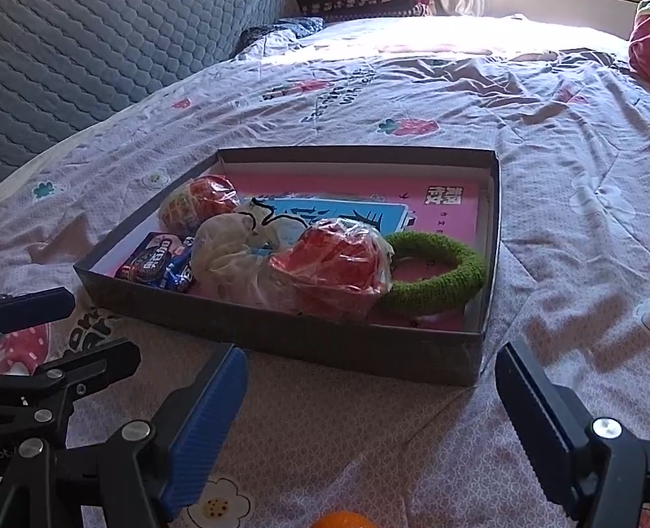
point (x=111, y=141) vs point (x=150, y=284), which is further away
Point (x=111, y=141)

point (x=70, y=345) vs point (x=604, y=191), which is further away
Point (x=604, y=191)

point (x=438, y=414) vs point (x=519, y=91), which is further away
Point (x=519, y=91)

